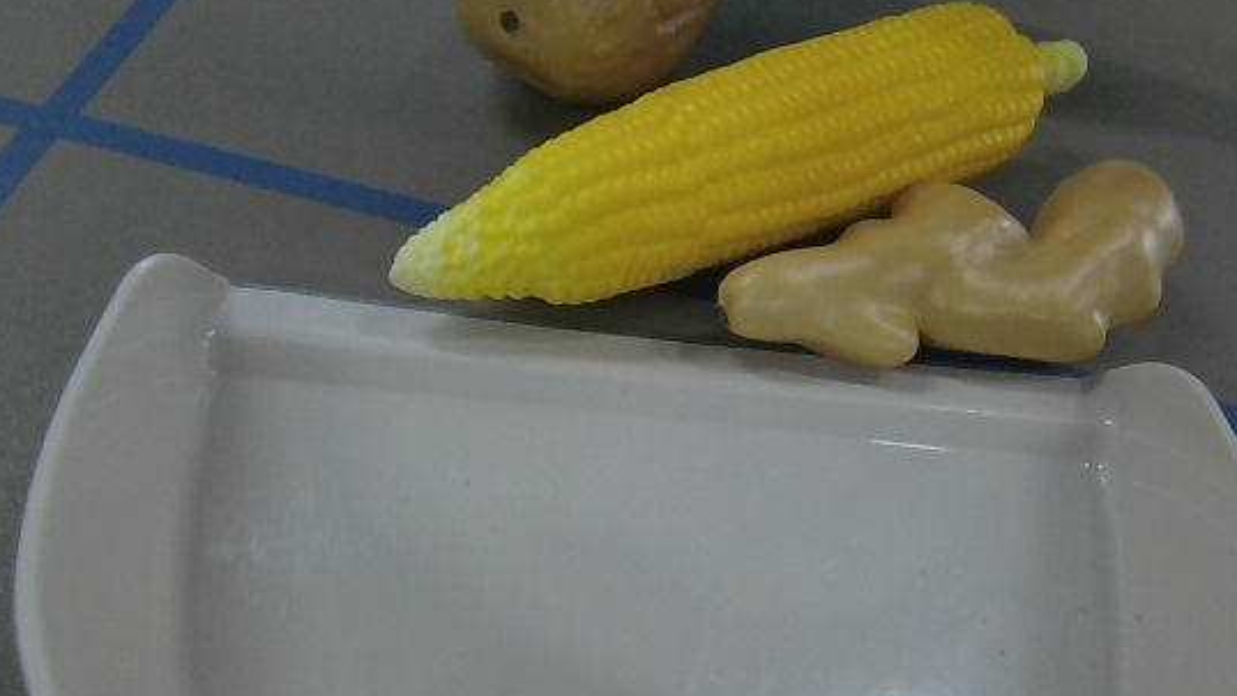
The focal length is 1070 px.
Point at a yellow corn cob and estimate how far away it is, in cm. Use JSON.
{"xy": [779, 146], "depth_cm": 25.0}
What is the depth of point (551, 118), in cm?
31.0
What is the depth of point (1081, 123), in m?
0.345
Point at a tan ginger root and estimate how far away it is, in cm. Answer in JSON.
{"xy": [947, 273], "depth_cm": 25.7}
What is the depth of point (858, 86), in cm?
26.0
